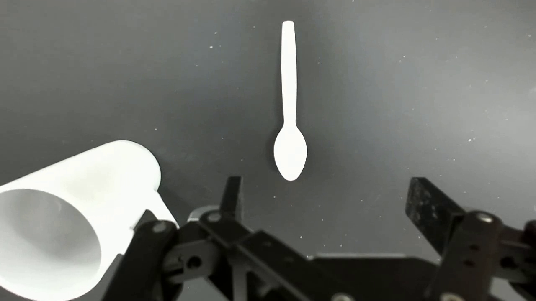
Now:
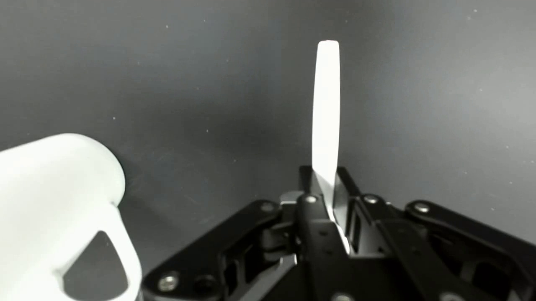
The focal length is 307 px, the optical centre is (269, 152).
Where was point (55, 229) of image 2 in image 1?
[128, 200]
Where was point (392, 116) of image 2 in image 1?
[353, 126]
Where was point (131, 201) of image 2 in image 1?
[165, 189]
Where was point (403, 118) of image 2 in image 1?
[362, 127]
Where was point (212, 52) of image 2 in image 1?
[227, 83]
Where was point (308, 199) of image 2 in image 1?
on the gripper
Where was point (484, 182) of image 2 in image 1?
[423, 174]
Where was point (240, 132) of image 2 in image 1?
[246, 138]
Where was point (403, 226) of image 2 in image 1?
on the gripper
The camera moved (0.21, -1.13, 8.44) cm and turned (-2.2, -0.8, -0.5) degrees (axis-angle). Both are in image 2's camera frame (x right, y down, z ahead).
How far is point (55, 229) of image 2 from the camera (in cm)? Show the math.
Same point in image 1: (128, 200)
Lens distortion: small
Corrected for the turn = (128, 200) rotated by (2.2, 0.8, 0.5) degrees = (134, 187)
Disparity in x = 134 - 55 = 79 px
Pixels from centre = 134 - 269 = -135 px
Depth = (focal length * move right - pixels from centre * move ahead) / disparity = (307 * 0.21 - (-135) * 8.44) / 79 = (64.47 - (-1139.4)) / 79 = 1203.87 / 79 = 15.2 cm
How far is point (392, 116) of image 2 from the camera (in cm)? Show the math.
Same point in image 1: (353, 126)
Lens distortion: small
Corrected for the turn = (353, 126) rotated by (2.2, 0.8, 0.5) degrees = (358, 115)
Disparity in x = 358 - 392 = -34 px
Pixels from centre = 358 - 269 = 89 px
Depth = (focal length * move right - pixels from centre * move ahead) / disparity = (307 * 0.21 - 89 * 8.44) / (-34) = (64.47 - 751.16) / (-34) = -686.69 / (-34) = 20.2 cm
